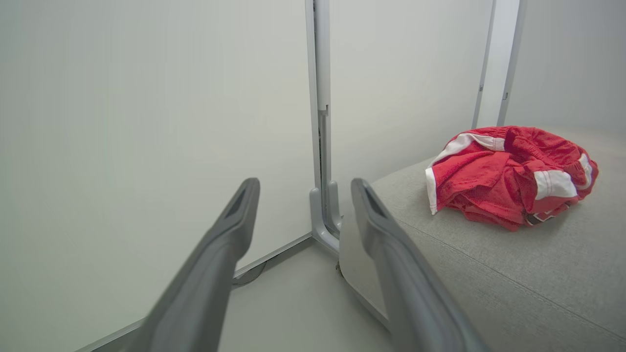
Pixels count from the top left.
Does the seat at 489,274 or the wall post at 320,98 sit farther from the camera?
The wall post

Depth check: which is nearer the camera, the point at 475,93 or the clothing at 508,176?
The clothing at 508,176

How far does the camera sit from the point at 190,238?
0.58 m

